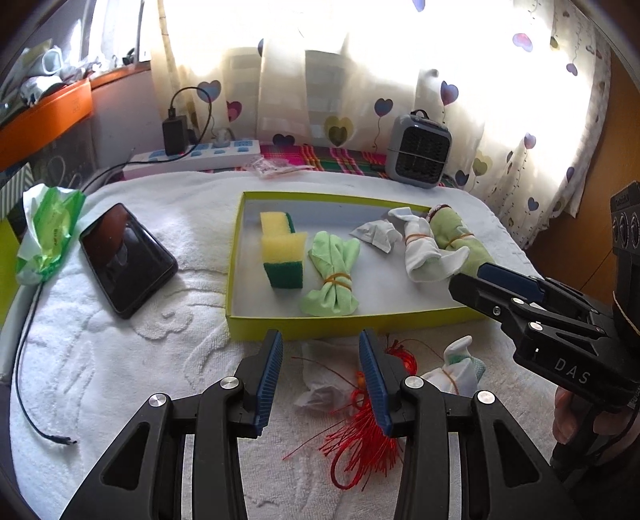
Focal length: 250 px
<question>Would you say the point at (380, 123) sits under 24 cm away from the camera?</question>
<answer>No</answer>
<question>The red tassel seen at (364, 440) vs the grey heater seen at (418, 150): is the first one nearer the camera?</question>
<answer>Yes</answer>
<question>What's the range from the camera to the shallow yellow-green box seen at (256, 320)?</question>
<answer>14.6 cm</answer>
